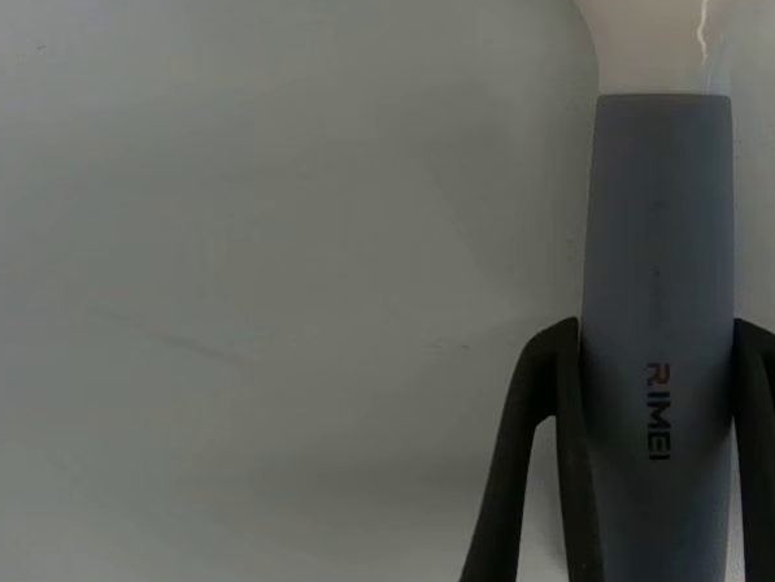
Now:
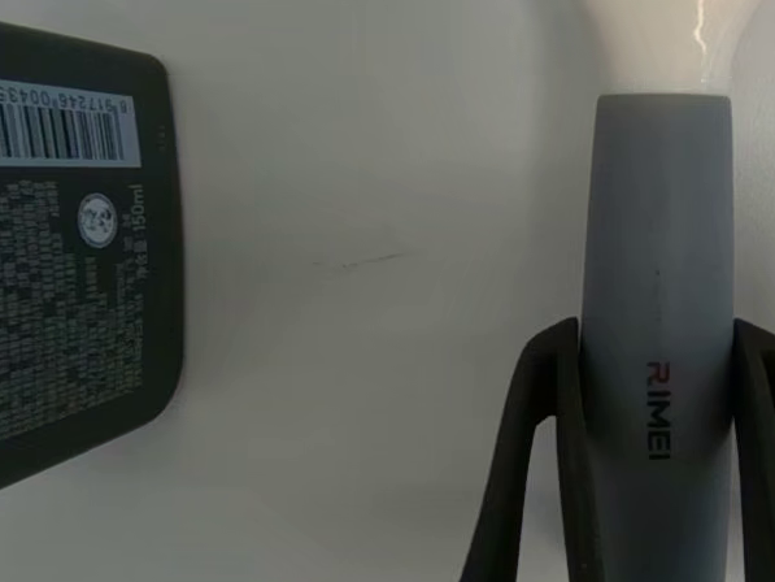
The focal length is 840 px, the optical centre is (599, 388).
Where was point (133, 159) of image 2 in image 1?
out of view
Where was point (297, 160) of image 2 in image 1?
out of view
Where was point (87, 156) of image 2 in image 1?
out of view
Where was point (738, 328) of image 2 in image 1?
on the gripper
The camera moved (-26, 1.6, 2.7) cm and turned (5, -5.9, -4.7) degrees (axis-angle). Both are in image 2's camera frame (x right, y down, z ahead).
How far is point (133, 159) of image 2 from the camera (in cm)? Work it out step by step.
Same point in image 1: out of view, so can't triangulate
Depth ≈ 13.3 cm
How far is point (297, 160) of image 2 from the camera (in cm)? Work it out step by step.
Same point in image 1: out of view, so can't triangulate
Depth ≈ 14.4 cm
